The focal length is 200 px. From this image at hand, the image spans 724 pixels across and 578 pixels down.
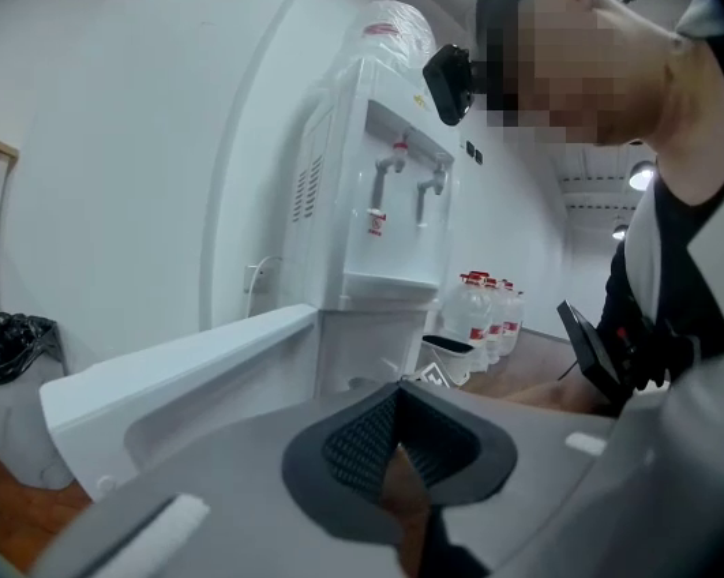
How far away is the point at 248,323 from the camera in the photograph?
7.29 inches

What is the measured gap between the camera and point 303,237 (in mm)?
377

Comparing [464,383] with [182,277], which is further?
[464,383]

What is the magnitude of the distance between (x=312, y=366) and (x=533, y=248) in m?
3.024

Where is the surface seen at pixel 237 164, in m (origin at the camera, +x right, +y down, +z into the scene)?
(-0.384, -0.394, 0.517)

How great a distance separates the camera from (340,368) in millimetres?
380

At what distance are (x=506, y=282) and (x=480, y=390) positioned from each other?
828 millimetres

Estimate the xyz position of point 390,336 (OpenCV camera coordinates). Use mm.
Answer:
(63, 103, 444)

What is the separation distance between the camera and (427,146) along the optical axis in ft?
1.218

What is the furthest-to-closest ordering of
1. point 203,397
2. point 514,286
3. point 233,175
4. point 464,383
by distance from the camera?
point 514,286 → point 464,383 → point 233,175 → point 203,397

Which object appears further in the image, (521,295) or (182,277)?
(521,295)

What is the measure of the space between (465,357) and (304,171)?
33.47 inches

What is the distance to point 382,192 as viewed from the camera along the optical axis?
349mm

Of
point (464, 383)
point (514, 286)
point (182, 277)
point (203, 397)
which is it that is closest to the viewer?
point (203, 397)

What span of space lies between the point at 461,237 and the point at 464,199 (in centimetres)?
25.0

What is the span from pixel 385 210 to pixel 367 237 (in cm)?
6.5

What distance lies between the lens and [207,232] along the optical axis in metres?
0.504

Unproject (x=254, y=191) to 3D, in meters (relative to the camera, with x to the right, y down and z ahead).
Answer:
(-0.339, -0.311, 0.562)

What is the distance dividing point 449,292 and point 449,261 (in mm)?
759

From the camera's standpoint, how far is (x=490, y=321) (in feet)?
3.328

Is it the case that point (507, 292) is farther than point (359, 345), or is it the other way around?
point (507, 292)

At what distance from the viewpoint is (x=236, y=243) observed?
0.562m

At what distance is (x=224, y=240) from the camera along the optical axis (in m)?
0.540
